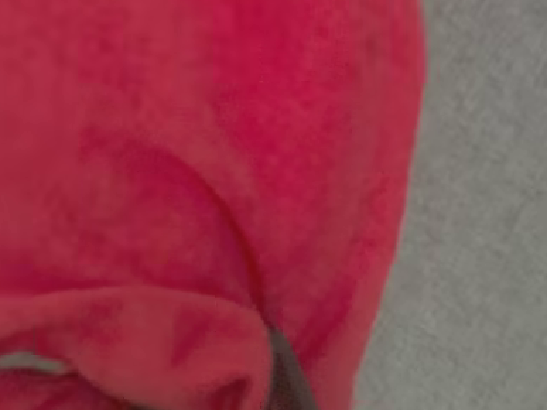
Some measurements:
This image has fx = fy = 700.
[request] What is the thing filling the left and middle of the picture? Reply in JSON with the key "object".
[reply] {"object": "soft red cloth"}
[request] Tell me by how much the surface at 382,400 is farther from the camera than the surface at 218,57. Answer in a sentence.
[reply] Taking the surface at 218,57 as the reference, the surface at 382,400 is farther away by 2.4 cm.
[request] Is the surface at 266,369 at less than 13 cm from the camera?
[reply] Yes.
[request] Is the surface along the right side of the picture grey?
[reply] Yes, the surface on the right is grey.
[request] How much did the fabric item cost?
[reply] Can't tell from the photo.
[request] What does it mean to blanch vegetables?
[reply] Boil briefly, then cool in ice water.
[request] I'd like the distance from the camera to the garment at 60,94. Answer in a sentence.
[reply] The z-distance from the camera to the garment at 60,94 is 12.5 cm.
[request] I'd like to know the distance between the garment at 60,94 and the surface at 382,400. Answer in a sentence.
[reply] The estimated distance from the surface at 382,400 to the garment at 60,94 is 9.4 cm.
